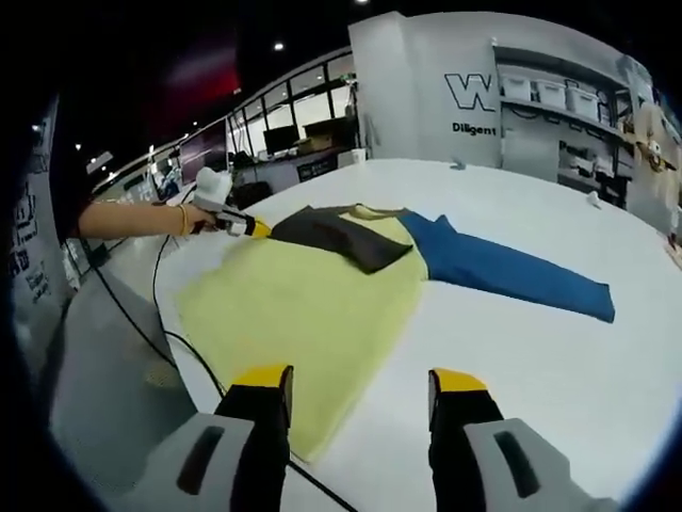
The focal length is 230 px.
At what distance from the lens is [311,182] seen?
86.2 cm

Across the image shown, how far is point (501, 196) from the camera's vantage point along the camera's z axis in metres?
0.51

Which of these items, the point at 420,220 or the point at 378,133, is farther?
the point at 378,133

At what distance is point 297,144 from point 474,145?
2.03m

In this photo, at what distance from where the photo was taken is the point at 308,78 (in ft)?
10.07

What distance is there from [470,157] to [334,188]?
226.3cm

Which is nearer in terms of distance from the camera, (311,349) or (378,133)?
(311,349)

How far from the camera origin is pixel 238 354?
0.22 m

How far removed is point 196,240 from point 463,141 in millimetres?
2717

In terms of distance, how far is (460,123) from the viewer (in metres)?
1.99

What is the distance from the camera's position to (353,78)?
2726 mm

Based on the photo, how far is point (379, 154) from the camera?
259.2cm

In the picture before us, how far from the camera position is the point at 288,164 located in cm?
217.1

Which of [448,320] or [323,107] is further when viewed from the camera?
[323,107]

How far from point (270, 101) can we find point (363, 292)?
540.5cm

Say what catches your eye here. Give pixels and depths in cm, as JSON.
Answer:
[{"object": "blue cloth", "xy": [512, 272], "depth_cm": 26.1}, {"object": "yellow-green template", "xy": [309, 310], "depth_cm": 26.4}, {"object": "garment", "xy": [343, 236], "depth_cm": 38.2}]

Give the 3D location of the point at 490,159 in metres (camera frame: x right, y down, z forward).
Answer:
(1.576, -1.220, 2.009)

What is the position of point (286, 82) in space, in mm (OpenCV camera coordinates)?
(-1360, -3760, 3321)
